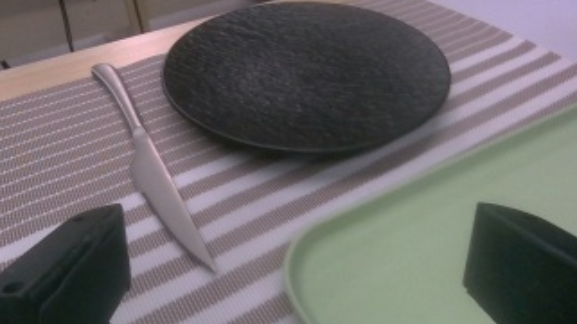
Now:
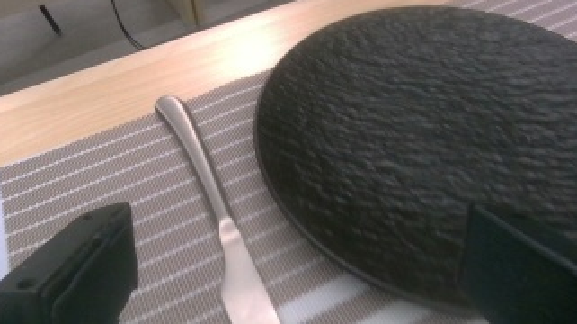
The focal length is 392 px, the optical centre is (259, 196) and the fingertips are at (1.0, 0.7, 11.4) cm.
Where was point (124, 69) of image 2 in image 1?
[69, 60]
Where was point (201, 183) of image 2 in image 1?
[123, 112]
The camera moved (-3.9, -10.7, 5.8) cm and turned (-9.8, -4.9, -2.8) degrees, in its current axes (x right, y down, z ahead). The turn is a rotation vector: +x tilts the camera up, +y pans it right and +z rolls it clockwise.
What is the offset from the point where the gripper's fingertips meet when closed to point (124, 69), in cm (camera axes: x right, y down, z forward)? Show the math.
In image 1: (69, 60)
Lens distortion: small
Corrected for the turn = (69, 60) rotated by (9.8, 4.9, 2.8) degrees = (104, -23)
Shift in y = -23 - 69 = -92 px
Pixels from centre = -23 - 196 = -219 px
Depth = (focal length * move down - pixels from centre * move ahead) / shift = (392 * (-10.7) - (-219) * 5.8) / (-92) = (-4194.4 - (-1270.2)) / (-92) = -2924.2 / (-92) = 31.8 cm
Right of the camera = (x - centre x) * depth / focal length = (124 - 259) * 31.8 / 392 = -11.0 cm
Down from the camera = (y - centre y) * depth / focal length = (69 - 196) * 31.8 / 392 = -10.3 cm
From the fingertips = (right, down, depth) - fingertips = (-11.0, -10.3, 31.8) - (1.0, 0.7, 11.4) = (-12.0, -11.0, 20.4) cm
Between the fingers? no
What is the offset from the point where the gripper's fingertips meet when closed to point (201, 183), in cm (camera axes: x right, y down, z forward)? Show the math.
In image 1: (123, 112)
Lens distortion: small
Corrected for the turn = (123, 112) rotated by (9.8, 4.9, 2.8) degrees = (159, 36)
Shift in y = 36 - 183 = -147 px
Pixels from centre = 36 - 196 = -160 px
Depth = (focal length * move down - pixels from centre * move ahead) / shift = (392 * (-10.7) - (-160) * 5.8) / (-147) = (-4194.4 - (-928)) / (-147) = -3266.4 / (-147) = 22.2 cm
Right of the camera = (x - centre x) * depth / focal length = (201 - 259) * 22.2 / 392 = -3.3 cm
Down from the camera = (y - centre y) * depth / focal length = (183 - 196) * 22.2 / 392 = -0.7 cm
From the fingertips = (right, down, depth) - fingertips = (-3.3, -0.7, 22.2) - (1.0, 0.7, 11.4) = (-4.3, -1.4, 10.8) cm
Between the fingers? no
